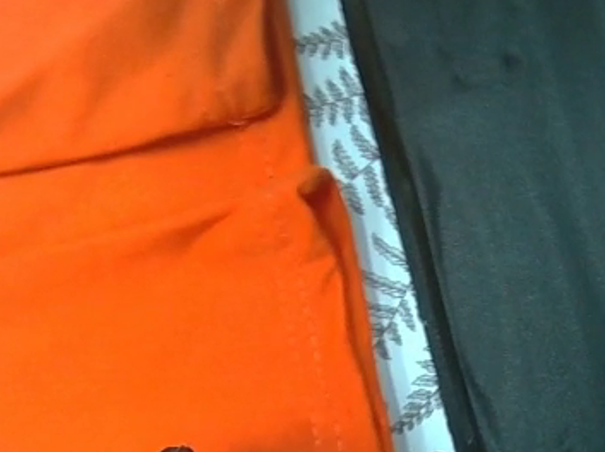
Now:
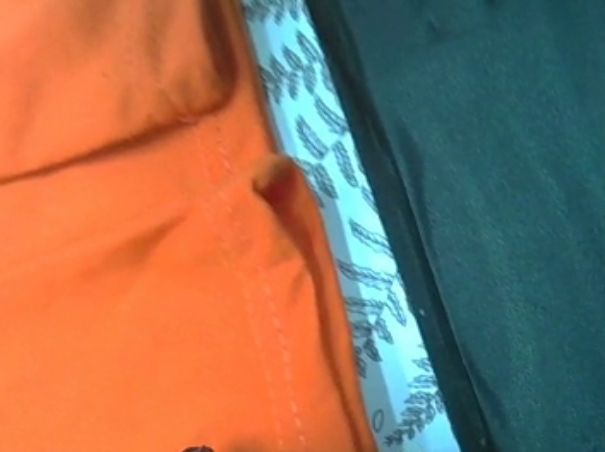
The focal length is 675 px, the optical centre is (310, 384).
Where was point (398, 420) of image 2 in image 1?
[401, 412]
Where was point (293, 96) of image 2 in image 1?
[332, 123]
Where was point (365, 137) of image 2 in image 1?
[392, 165]
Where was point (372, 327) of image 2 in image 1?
[385, 330]
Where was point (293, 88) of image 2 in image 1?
[333, 115]
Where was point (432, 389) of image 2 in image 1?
[433, 388]
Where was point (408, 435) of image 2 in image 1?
[408, 427]
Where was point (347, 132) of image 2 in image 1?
[377, 159]
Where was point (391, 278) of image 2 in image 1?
[405, 288]
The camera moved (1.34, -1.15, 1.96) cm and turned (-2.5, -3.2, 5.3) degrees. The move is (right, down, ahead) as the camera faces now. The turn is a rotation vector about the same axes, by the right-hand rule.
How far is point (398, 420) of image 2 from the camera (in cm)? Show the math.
Match in image 1: (401, 412)
Lens distortion: small
With the camera's turn undone = (401, 412) rotated by (2.5, 3.2, -5.3) degrees = (440, 372)
Disparity in y = 372 − 420 = -48 px
Pixels from centre = 372 − 384 = -12 px
Depth = (focal length × move down − pixels from centre × move ahead) ÷ disparity = (675 × (-1.15) − (-12) × 1.96) ÷ (-48) = (-776.25 − (-23.52)) ÷ (-48) = -752.73 ÷ (-48) = 15.7 cm
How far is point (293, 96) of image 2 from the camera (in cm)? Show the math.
Match in image 1: (332, 123)
Lens distortion: small
With the camera's turn undone = (332, 123) rotated by (2.5, 3.2, -5.3) degrees = (344, 85)
Disparity in x = 344 − 293 = 51 px
Pixels from centre = 344 − 310 = 34 px
Depth = (focal length × move right − pixels from centre × move ahead) ÷ disparity = (675 × 1.34 − 34 × 1.96) ÷ 51 = (904.5 − 66.64) ÷ 51 = 837.86 ÷ 51 = 16.4 cm
